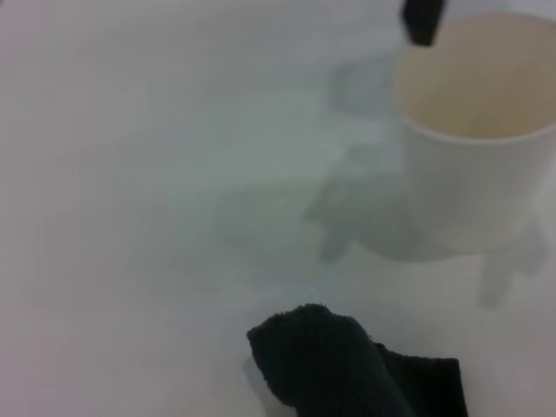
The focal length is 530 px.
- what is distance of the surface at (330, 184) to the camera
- roughly 28.1 cm
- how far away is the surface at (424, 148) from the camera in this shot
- roughly 18.9 cm
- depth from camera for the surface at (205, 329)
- roughly 24.4 cm
